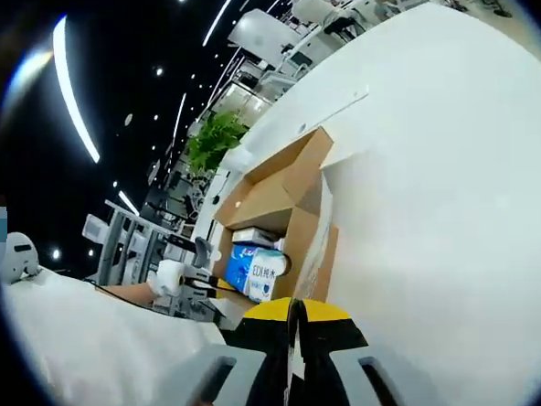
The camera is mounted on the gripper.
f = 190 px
The range from the camera to the EDI pack near (260, 265) is 30.9 cm.
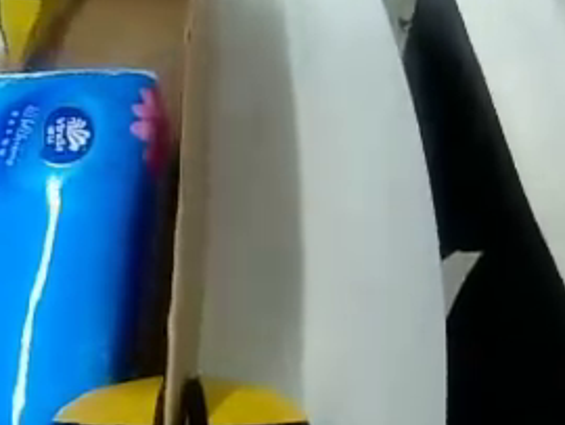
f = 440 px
The range from the camera to the white table near (314, 222) is 18.0 cm.
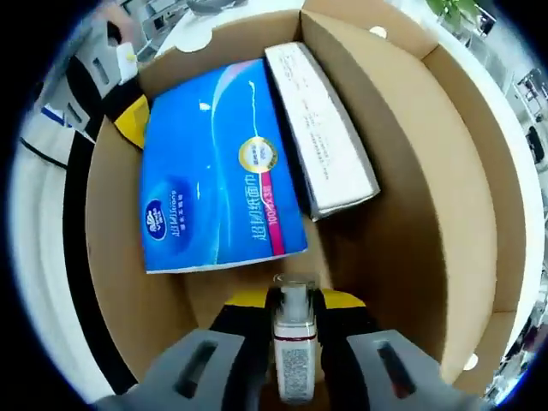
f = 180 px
The range from the camera to the box near (402, 197) is 5.6 cm.
